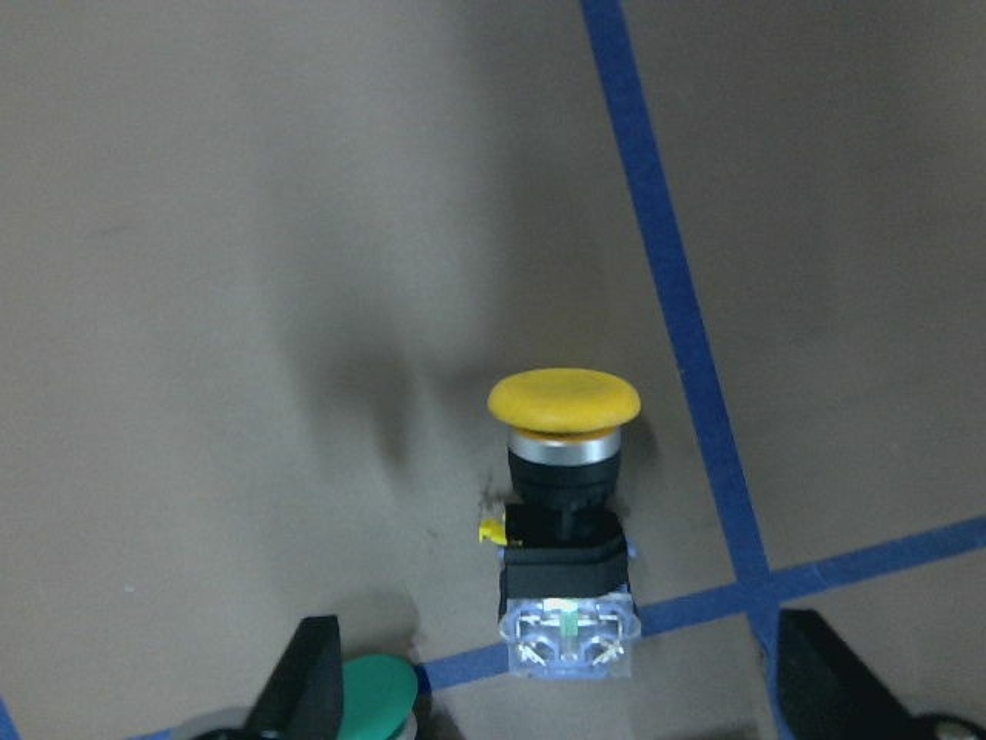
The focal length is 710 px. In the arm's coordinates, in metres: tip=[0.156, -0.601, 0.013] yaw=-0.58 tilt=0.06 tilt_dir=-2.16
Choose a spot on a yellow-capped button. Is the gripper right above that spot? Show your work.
Yellow-capped button: at (552, 400)
Spot straight below the gripper: (548, 594)
Gap right in the picture: about 0.001 m
Gap up in the picture: about 0.049 m
Picture right, in the arm's axes = (cos(yaw), sin(yaw)) = (cos(-0.58), sin(-0.58)) = (0.836, -0.548)
Picture up, in the arm's axes = (-sin(yaw), cos(yaw)) = (0.548, 0.836)
Move = gap right * picture right + gap up * picture up = 0.001 * (0.836, -0.548) + 0.049 * (0.548, 0.836) = (0.028, 0.040) m
New position = tip + move = (0.156, -0.601) + (0.028, 0.040) = (0.184, -0.561) m
Distance to move = sqrt(0.028^2 + 0.040^2) = 0.049 m
Lined up (within 0.02 m)? 0.049 >= 0.02, so no
